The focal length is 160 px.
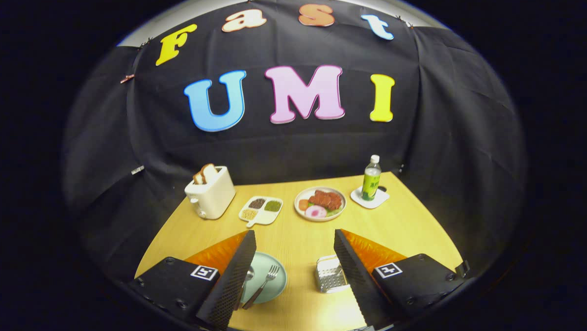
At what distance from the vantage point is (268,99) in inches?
24.96

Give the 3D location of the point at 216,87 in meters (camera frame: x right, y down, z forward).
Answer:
(-0.345, -0.402, 0.581)

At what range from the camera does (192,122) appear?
0.656 m

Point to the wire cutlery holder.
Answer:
(330, 280)

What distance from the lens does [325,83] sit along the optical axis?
609mm

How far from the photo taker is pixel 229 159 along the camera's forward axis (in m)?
0.767

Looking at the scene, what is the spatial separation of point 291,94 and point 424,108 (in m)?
0.786

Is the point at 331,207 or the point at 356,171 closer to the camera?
the point at 331,207

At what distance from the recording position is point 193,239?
450mm

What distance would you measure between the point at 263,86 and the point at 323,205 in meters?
0.608

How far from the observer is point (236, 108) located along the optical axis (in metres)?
0.642

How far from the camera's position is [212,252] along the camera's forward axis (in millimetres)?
91

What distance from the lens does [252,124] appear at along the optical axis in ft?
2.251

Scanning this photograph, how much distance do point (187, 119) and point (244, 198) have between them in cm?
53.9

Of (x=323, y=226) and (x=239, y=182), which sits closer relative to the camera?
(x=323, y=226)

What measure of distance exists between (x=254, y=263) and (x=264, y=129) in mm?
606

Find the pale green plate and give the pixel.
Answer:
[273,284]

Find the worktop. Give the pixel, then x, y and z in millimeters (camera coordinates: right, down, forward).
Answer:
[297,232], at (12, 250, 483)

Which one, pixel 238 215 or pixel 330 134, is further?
pixel 330 134

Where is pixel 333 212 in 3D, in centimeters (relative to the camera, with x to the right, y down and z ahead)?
(14.3, 19.3, 53.6)
